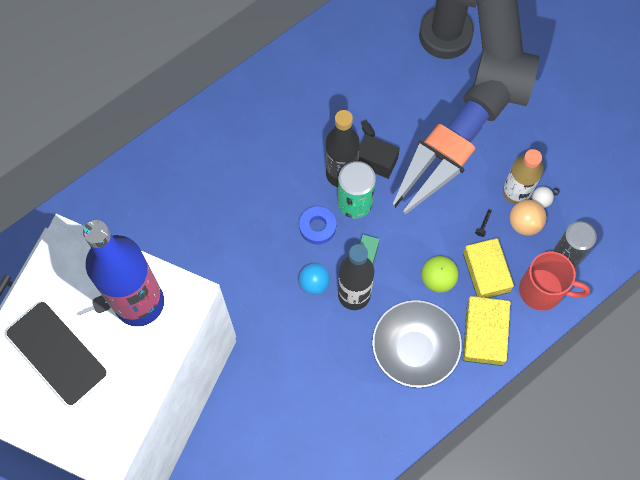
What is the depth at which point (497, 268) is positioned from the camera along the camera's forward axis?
177.7 cm

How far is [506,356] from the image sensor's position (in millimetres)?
1726

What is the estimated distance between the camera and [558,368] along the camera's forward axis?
256.3 centimetres

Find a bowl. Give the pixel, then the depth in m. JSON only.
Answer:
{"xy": [417, 343], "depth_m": 1.768}

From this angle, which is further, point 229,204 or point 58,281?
point 229,204

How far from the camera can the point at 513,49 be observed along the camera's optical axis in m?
1.527

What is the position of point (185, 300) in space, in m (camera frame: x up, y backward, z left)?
(-0.091, -1.474, 0.201)

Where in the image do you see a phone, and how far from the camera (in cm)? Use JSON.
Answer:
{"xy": [57, 354], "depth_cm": 143.8}

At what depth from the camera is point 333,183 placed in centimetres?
186.8

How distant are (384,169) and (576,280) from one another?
0.409 meters

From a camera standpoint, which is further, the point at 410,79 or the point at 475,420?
the point at 475,420

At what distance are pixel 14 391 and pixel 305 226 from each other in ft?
2.059

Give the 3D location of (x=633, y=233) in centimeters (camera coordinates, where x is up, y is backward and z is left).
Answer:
(1.2, -184.3, -58.7)

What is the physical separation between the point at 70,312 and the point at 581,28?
117.4 centimetres

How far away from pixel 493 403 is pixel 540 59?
963mm

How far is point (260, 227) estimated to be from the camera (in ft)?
6.065

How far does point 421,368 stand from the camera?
175.1 cm

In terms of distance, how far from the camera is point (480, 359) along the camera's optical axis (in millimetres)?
1731

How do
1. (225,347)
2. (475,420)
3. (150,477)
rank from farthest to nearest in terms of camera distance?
1. (475,420)
2. (225,347)
3. (150,477)
